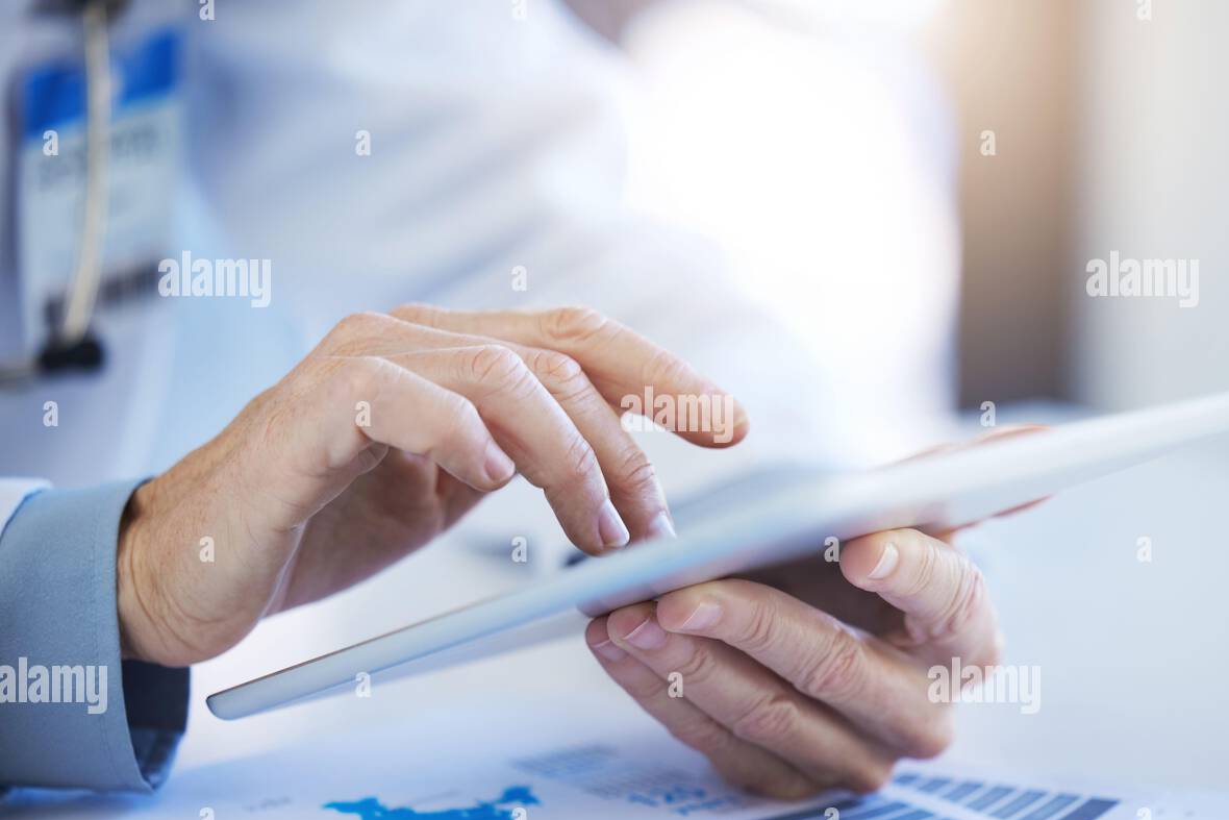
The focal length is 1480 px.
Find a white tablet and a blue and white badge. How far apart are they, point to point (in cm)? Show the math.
White tablet: at (793, 528), depth ~ 23.9 cm
Blue and white badge: at (125, 176), depth ~ 51.7 cm
Difference across the image ~ 23.8 cm
Depth difference = 51.7 - 23.9 = 27.8 cm
Distance = sqrt(difference across the image**2 + depth difference**2) = sqrt(23.8**2 + 27.8**2) = 36.6 cm
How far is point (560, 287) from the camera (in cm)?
58.1
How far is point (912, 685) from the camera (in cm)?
31.7
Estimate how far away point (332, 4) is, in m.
0.585
